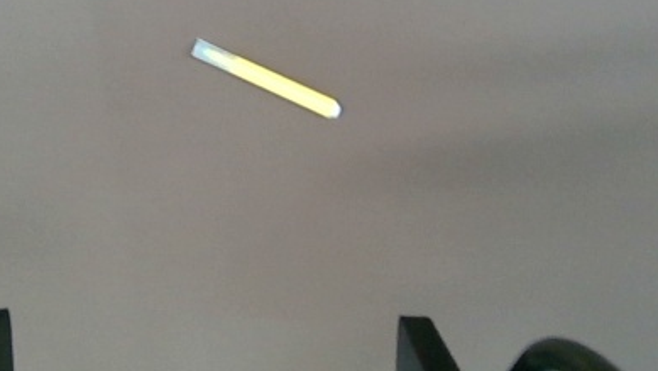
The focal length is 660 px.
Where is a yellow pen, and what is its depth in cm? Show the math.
Pixel: (266, 80)
Edge pixels: (192, 46), (341, 113)
Apparent size = √((341 − 192)² + (113 − 46)²) = 163 px
Actual size ≈ 13.7 cm
Distance from the camera = focal length × actual size / apparent size = 660 × 13.7 / 163 = 55.5 cm
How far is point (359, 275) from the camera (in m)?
0.596
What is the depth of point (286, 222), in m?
0.584
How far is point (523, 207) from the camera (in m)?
0.584
